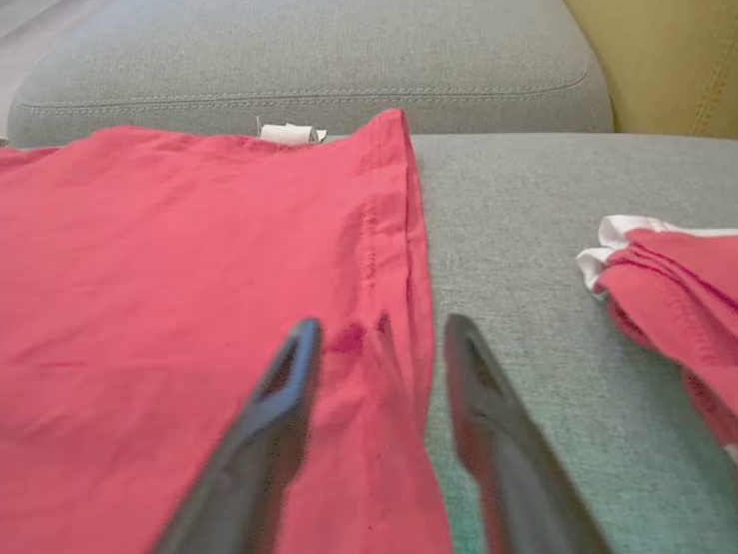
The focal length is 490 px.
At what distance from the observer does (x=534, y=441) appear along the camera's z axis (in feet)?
0.245

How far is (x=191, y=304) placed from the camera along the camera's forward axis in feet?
0.544

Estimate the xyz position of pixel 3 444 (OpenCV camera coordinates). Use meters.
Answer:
(-0.095, 0.043, 0.125)

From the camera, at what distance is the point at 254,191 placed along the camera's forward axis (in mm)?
219

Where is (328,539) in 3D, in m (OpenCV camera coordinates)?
(-0.009, 0.059, 0.109)

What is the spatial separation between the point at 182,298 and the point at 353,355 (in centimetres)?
6.5

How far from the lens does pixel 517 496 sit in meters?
0.067

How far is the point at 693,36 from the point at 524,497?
0.397 meters

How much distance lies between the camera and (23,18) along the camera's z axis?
1.765 m

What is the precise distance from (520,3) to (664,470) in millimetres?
465

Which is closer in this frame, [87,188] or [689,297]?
[689,297]

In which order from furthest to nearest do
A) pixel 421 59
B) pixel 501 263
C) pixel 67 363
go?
1. pixel 421 59
2. pixel 501 263
3. pixel 67 363

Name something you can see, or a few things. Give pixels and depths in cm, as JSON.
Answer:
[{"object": "garment", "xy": [86, 343], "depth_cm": 15.4}]

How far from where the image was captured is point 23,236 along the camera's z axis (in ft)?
0.655

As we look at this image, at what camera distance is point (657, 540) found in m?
0.110

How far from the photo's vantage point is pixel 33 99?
0.427 metres

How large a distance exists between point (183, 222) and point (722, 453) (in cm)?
19.7

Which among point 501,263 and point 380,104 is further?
point 380,104
